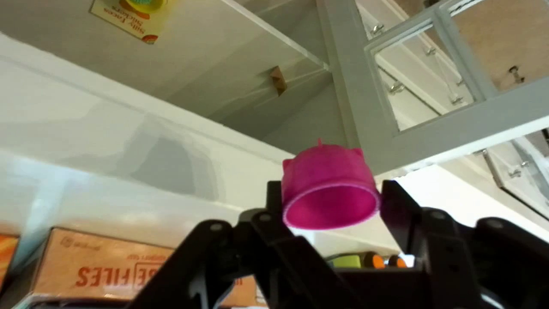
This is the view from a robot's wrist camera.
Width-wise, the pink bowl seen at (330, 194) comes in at 47 mm.
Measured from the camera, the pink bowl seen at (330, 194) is 194 mm away.
